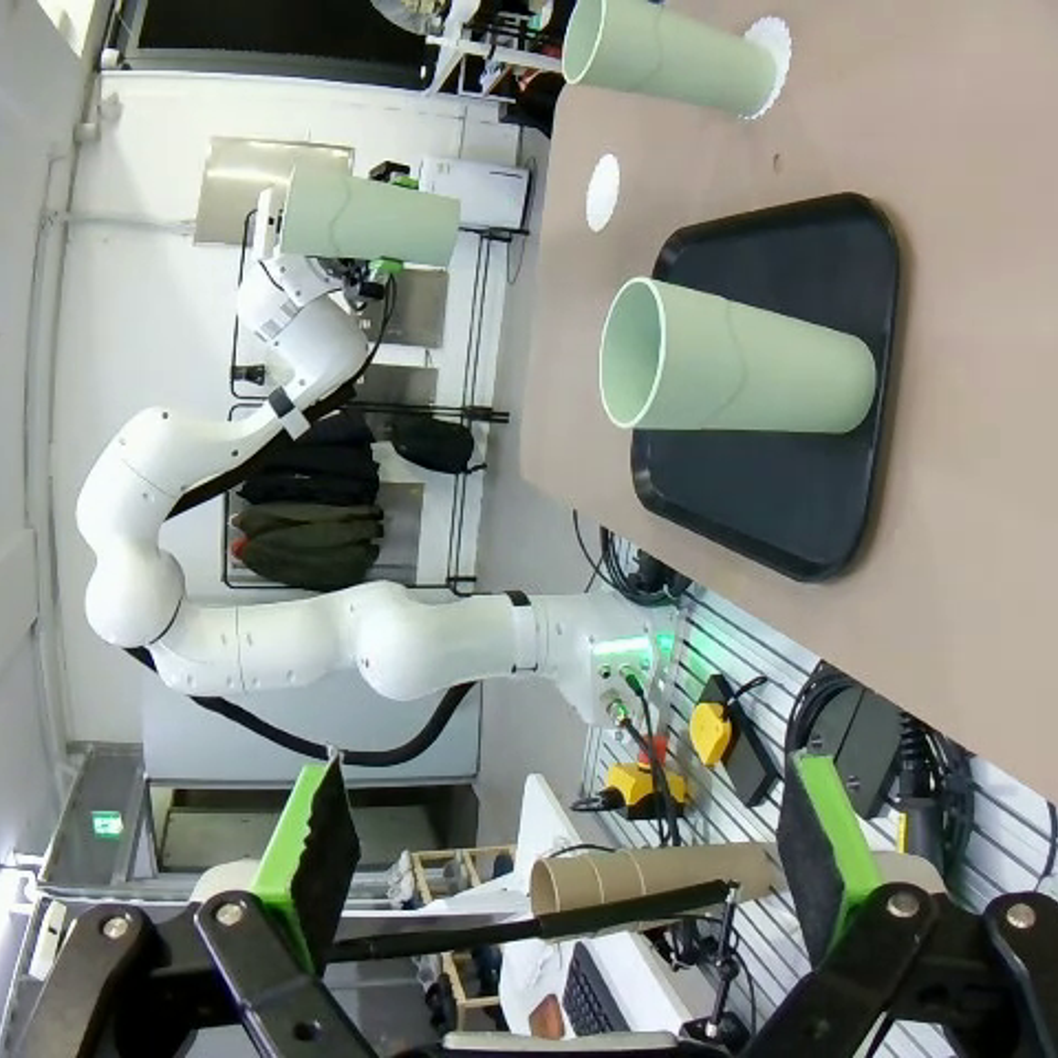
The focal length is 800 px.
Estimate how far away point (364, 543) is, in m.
4.104
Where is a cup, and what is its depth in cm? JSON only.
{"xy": [691, 362], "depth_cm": 41.5}
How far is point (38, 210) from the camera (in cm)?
338.1
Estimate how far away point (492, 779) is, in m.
4.310
